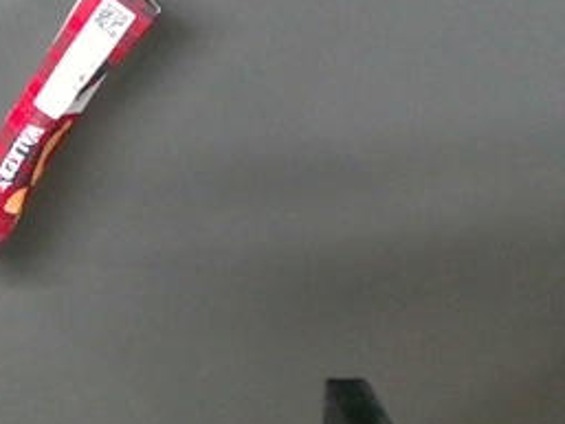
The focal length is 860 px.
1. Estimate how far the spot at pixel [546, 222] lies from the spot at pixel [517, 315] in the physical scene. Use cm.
roughly 6.8 cm
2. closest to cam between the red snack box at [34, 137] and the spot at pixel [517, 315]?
Should be the red snack box at [34, 137].
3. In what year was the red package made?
The photo doesn't show when it was made, so I can't tell.
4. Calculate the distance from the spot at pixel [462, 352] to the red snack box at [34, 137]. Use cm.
Best guess: 34.2 cm.
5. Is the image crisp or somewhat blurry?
Somewhat blurry
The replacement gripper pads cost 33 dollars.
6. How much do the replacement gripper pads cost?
33 dollars
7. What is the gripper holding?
The gripper doesn't appear to be holding anything.
